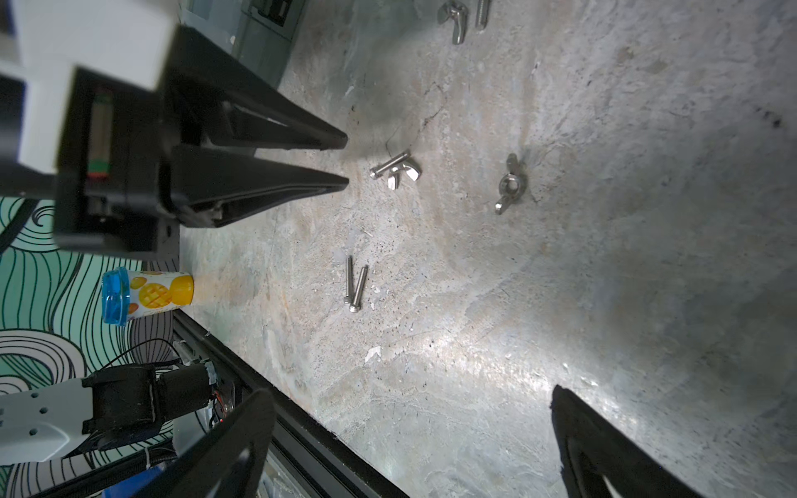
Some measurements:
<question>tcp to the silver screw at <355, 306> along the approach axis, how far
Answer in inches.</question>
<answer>Approximately 4.7 in.</answer>
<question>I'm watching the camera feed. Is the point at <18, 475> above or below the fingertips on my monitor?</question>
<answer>In the photo, the point at <18, 475> is below the fingertips.</answer>
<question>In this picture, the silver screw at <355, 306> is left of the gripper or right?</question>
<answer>Pretty sure it's left.</answer>
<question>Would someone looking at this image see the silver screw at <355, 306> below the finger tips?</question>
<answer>No.</answer>
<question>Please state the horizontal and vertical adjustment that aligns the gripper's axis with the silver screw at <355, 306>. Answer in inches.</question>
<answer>Go 1.6 in left and 2.1 in down.</answer>
